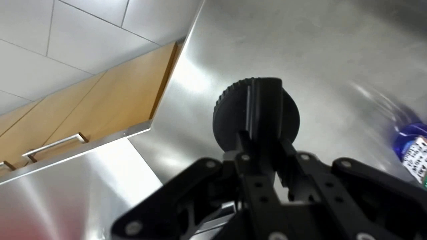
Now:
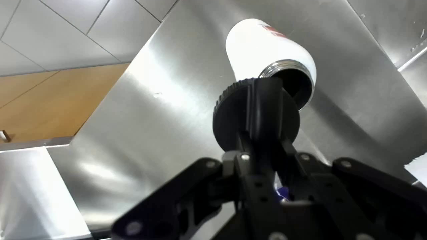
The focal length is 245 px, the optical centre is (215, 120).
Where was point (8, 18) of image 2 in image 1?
[47, 32]
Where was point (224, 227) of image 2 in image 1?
on the gripper
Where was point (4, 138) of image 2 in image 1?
[81, 140]
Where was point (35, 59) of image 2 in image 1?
[81, 66]
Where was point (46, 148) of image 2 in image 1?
[128, 138]
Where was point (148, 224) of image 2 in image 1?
on the gripper
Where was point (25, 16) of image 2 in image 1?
[61, 25]
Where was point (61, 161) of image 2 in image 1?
[145, 149]
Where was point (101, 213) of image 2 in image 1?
hidden
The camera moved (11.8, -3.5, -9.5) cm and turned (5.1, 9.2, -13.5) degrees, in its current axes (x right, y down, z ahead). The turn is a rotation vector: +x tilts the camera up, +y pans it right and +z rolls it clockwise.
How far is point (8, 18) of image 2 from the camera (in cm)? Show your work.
In image 1: (47, 32)
Lens distortion: small
Without the rotation = (47, 32) rotated by (-5.1, -9.2, 13.5) degrees = (16, 2)
Parallax in y = 2 − 18 = -16 px
Pixels from centre = 2 − 120 = -118 px
Depth = (focal length × move down − pixels from centre × move ahead) / parallax = (245 × (-3.5) − (-118) × (-9.5)) / (-16) = (-857.5 − 1121) / (-16) = -1978.5 / (-16) = 123.7 cm
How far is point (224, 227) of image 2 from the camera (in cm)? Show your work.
In image 1: it moves with the camera, so can't triangulate
Depth ≈ 8.5 cm
